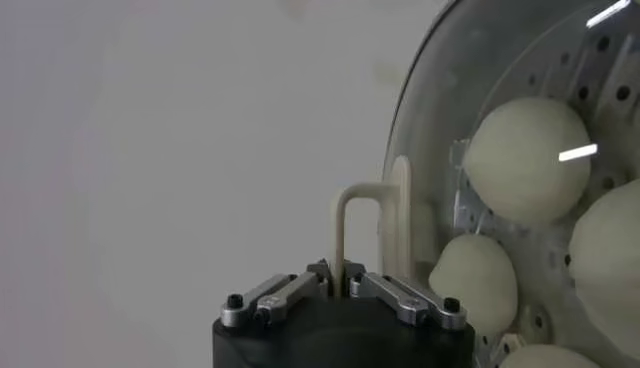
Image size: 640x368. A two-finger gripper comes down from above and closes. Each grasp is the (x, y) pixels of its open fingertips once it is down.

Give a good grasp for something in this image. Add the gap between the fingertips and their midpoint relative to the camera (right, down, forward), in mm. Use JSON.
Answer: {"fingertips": [[514, 224], [546, 87]], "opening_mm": 86, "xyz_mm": [129, -16, 202]}

